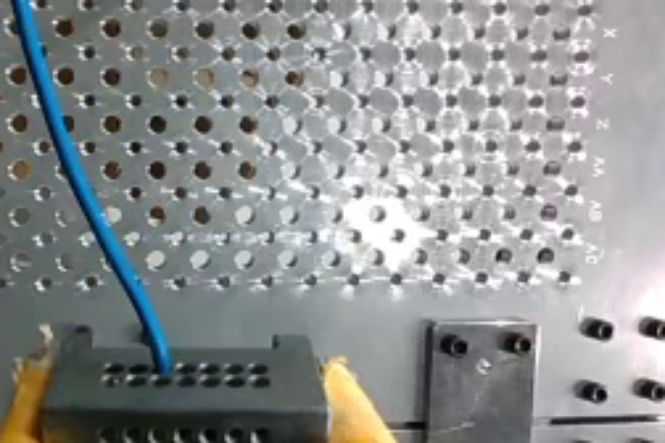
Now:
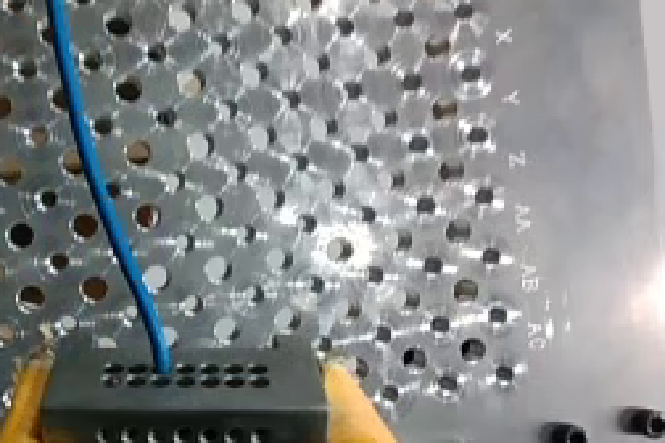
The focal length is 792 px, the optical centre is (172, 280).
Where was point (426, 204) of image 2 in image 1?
[533, 145]
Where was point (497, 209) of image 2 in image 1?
[581, 158]
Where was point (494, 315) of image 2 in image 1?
[565, 234]
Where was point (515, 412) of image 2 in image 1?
[566, 307]
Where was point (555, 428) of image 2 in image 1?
[592, 322]
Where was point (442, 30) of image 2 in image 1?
[568, 21]
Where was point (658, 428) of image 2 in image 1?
out of view
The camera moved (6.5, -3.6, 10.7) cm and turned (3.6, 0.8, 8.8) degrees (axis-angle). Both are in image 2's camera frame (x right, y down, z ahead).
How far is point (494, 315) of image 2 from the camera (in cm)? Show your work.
Match in image 1: (565, 234)
Lens distortion: small
Corrected for the turn = (565, 234) rotated by (-3.6, -0.8, -8.8) degrees = (542, 226)
Parallax in y = 226 - 315 = -89 px
Pixels from centre = 226 - 280 = -54 px
Depth = (focal length × move down - pixels from centre × move ahead) / parallax = (792 × (-3.6) - (-54) × 10.7) / (-89) = (-2851.2 - (-577.8)) / (-89) = -2273.4 / (-89) = 25.5 cm
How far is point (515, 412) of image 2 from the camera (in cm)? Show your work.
Match in image 1: (566, 307)
Lens distortion: small
Corrected for the turn = (566, 307) rotated by (-3.6, -0.8, -8.8) degrees = (556, 297)
Parallax in y = 297 - 412 = -115 px
Pixels from centre = 297 - 280 = 17 px
Depth = (focal length × move down - pixels from centre × move ahead) / parallax = (792 × (-3.6) - 17 × 10.7) / (-115) = (-2851.2 - 181.9) / (-115) = -3033.1 / (-115) = 26.4 cm
